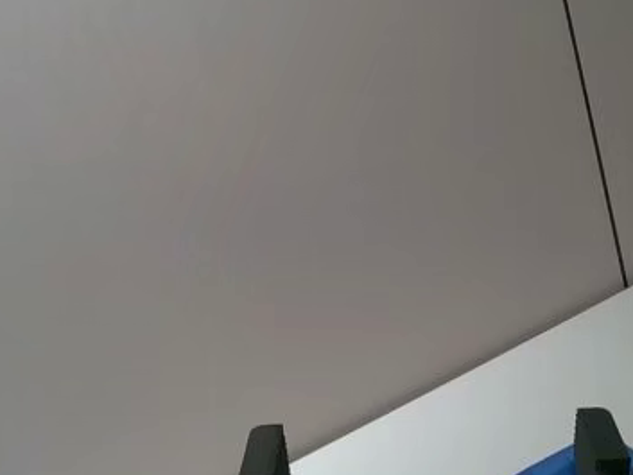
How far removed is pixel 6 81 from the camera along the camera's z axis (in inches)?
18.70

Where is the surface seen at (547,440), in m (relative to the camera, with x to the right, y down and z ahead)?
(0.168, 0.147, 0.503)

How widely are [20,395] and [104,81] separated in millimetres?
226

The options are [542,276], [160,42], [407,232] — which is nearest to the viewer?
[160,42]

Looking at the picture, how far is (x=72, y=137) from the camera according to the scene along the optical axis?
493mm

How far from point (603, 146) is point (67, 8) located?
0.456 meters

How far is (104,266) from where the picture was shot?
51.8 cm

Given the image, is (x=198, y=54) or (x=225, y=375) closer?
(x=198, y=54)

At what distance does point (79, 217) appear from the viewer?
50.7 centimetres

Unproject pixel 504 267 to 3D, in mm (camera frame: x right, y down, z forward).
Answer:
(168, 27, 619)

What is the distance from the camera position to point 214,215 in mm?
533

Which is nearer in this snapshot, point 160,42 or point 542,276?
point 160,42

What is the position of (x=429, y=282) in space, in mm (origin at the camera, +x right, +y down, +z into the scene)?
(97, 38, 599)

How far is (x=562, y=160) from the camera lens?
613mm

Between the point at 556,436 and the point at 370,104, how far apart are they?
285 mm

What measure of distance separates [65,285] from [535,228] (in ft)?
1.269

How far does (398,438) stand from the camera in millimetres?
568

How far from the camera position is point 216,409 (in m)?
0.567

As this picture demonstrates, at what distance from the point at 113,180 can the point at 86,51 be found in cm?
8.9

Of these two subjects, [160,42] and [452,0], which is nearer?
[160,42]

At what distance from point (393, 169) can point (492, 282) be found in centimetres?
14.3

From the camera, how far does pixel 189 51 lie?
50.3 centimetres

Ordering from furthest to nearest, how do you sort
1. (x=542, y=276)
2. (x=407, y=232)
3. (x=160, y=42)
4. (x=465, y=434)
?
(x=542, y=276), (x=407, y=232), (x=465, y=434), (x=160, y=42)
